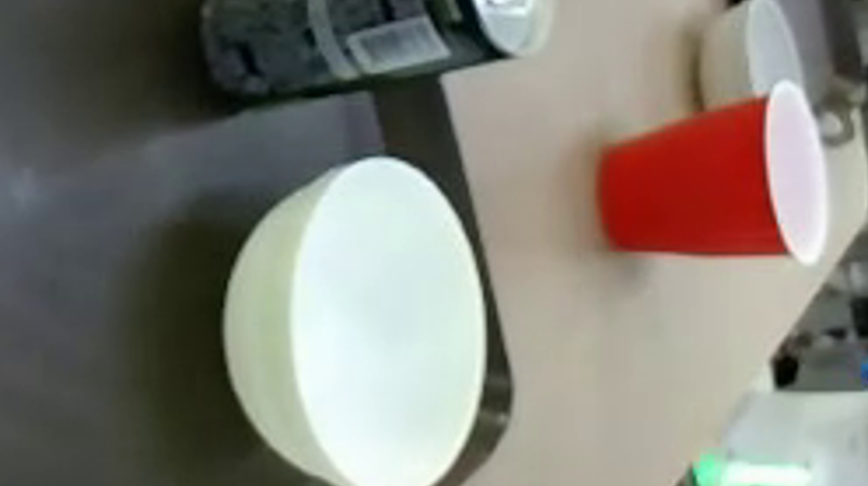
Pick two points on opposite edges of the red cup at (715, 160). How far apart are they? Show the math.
Real size ≈ 7.6 cm
Edges: (708, 252), (719, 109)
Apparent size = √((719 − 708)² + (252 − 109)²) = 143 px
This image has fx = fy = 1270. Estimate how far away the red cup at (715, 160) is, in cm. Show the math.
Depth = focal length × real size / apparent size = 1270 × 7.6 / 143 = 67.5 cm
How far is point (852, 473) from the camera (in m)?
1.095
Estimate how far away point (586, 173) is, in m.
0.680
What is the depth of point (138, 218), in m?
0.400
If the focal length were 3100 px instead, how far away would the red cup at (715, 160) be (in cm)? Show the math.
Depth = focal length × real size / apparent size = 3100 × 7.6 / 143 = 164.8 cm
